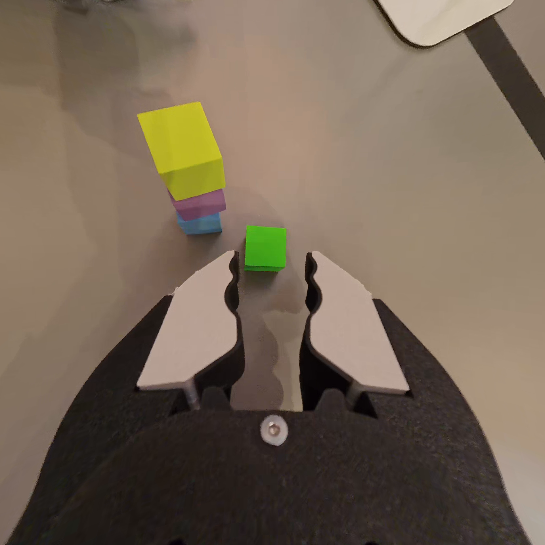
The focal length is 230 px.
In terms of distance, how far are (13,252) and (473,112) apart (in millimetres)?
381

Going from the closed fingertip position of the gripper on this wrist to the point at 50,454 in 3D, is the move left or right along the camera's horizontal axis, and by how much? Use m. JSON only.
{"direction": "left", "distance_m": 0.048}

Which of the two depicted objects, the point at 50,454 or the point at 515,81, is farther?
the point at 515,81

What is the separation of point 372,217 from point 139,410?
0.189m

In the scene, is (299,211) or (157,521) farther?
(299,211)

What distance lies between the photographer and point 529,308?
0.662 feet

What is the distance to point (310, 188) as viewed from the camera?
0.587ft

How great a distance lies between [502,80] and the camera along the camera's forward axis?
0.226m

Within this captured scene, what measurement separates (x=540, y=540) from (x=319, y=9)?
46.9cm

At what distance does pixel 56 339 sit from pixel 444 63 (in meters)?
0.385

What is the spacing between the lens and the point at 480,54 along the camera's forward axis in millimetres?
224

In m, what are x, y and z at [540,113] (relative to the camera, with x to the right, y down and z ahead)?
(0.269, -0.160, 0.229)

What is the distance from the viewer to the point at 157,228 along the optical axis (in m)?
0.156

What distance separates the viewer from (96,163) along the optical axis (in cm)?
15.4

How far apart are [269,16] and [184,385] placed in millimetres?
273

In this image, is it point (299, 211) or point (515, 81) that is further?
point (515, 81)

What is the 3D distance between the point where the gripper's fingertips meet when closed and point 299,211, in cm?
5.3

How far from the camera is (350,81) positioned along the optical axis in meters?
0.196

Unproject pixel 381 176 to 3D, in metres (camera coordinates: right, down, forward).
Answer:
(0.091, -0.080, 0.191)

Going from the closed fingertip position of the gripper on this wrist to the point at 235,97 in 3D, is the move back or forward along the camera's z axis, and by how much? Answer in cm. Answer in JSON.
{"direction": "forward", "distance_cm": 3.3}

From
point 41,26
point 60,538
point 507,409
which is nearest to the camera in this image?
point 60,538

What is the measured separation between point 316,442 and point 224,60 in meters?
0.243

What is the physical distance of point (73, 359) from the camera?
13.9 cm

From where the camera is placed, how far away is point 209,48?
0.176 m

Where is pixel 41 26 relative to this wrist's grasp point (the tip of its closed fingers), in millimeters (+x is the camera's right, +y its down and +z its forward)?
(-159, -158, 13)

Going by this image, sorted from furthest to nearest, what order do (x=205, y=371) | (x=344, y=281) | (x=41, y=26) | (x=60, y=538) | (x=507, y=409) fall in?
1. (x=507, y=409)
2. (x=41, y=26)
3. (x=344, y=281)
4. (x=205, y=371)
5. (x=60, y=538)

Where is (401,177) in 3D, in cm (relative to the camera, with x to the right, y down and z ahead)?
(11.0, -8.0, 19.4)
